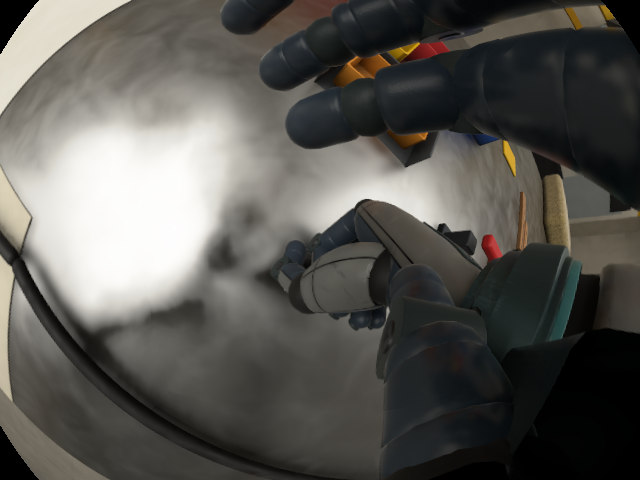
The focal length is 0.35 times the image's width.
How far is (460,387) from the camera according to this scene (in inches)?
0.62

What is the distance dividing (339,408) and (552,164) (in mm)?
2629

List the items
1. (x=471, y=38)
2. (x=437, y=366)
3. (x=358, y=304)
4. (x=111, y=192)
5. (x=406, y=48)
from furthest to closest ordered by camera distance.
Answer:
1. (x=471, y=38)
2. (x=406, y=48)
3. (x=111, y=192)
4. (x=358, y=304)
5. (x=437, y=366)

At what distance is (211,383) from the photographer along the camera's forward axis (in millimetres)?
139

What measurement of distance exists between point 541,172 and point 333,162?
8.545 feet

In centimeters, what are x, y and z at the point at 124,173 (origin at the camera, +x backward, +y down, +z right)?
(-12.0, -5.1, -15.1)

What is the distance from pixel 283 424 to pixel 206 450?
0.258ft

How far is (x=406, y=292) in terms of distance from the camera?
0.045 m

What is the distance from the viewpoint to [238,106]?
160 mm

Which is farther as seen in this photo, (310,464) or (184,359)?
(310,464)

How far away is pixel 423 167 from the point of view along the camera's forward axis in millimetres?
249

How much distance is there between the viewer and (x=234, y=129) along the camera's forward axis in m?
0.158

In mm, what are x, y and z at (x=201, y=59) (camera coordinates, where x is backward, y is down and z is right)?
(-143, -174, -114)

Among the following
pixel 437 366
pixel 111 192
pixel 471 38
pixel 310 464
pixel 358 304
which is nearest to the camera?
pixel 437 366

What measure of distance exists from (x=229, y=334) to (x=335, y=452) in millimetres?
203

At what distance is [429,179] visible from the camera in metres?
0.252

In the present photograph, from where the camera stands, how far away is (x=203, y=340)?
141mm

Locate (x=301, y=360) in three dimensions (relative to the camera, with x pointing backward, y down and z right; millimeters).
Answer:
(-172, 103, -16)

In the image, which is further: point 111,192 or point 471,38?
point 471,38

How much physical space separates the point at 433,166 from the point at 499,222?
24.8 centimetres

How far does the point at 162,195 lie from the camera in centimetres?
13.4

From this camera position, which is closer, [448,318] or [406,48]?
[448,318]

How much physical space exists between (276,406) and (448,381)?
0.202 metres
